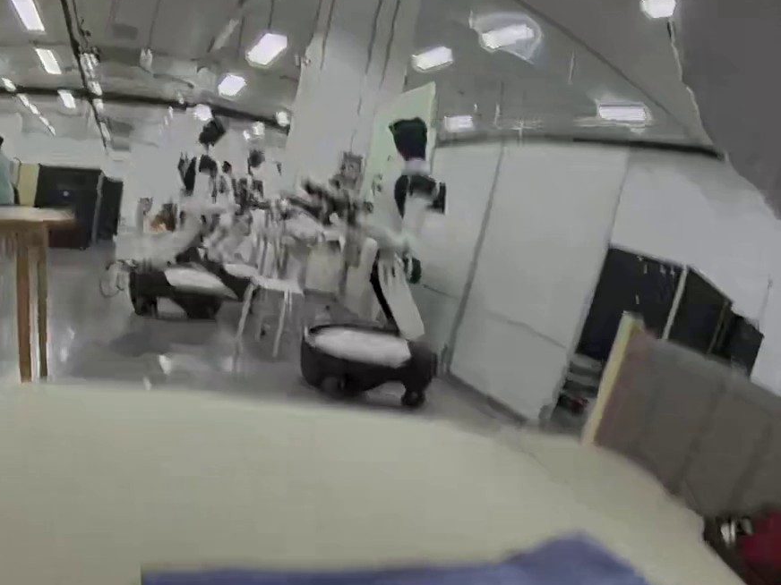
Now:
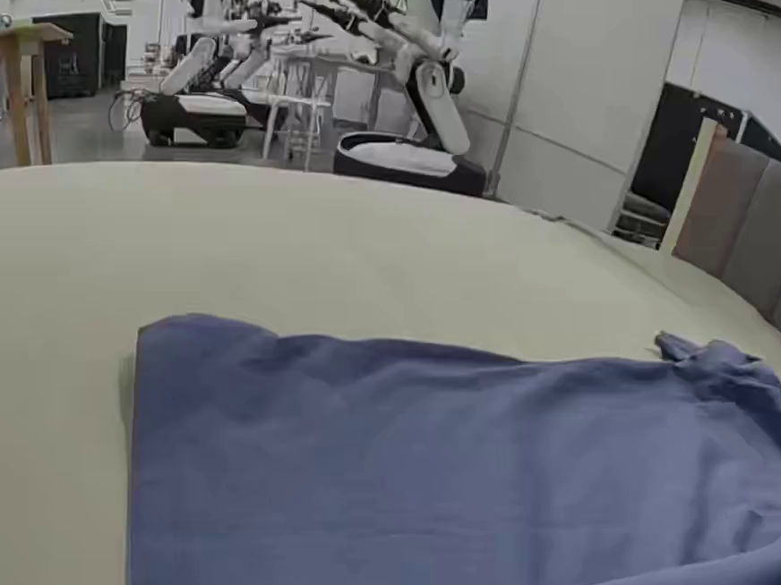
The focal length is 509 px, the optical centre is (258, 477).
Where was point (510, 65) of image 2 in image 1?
[467, 245]
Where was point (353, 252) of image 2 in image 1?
[292, 512]
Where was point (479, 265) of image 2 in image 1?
[391, 511]
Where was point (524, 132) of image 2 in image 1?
[478, 307]
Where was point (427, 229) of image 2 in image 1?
[357, 474]
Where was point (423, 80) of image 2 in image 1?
[383, 272]
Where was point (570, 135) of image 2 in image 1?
[517, 312]
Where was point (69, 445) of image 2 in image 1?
out of view
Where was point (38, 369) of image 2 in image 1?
out of view
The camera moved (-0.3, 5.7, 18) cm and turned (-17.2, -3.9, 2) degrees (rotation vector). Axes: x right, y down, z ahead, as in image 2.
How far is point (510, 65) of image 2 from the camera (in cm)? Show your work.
Match in image 1: (467, 245)
Lens distortion: too large to triangulate
Depth by eye: about 223.5 cm
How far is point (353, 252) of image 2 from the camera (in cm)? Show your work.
Match in image 1: (292, 512)
Lens distortion: too large to triangulate
Depth by eye: about 42.4 cm
